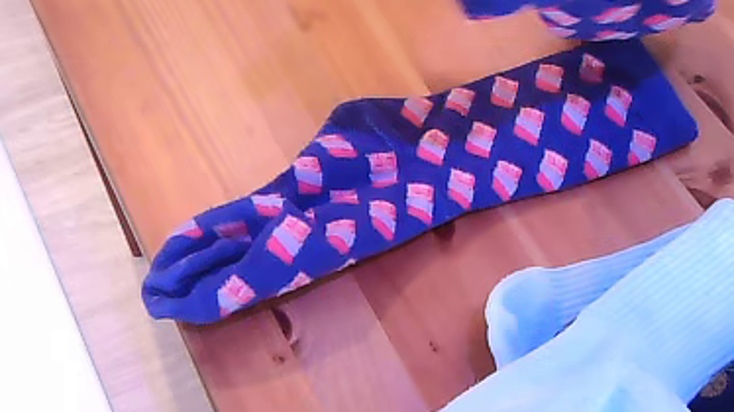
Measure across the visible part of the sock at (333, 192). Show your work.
Real size ≈ 29.4 cm
Edge pixels: (154, 259), (660, 71)
Size in the image = √((660 − 154)² + (259 − 71)²) = 540 px
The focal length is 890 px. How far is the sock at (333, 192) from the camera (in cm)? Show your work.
Distance from the camera = focal length × real size ÷ size in the image = 890 × 29.4 ÷ 540 = 48.5 cm
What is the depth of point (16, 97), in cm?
146.6
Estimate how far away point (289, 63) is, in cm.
50.9
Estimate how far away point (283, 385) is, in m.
0.409
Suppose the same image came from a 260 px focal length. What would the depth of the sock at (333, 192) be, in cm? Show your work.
Distance from the camera = focal length × real size ÷ size in the image = 260 × 29.4 ÷ 540 = 14.2 cm
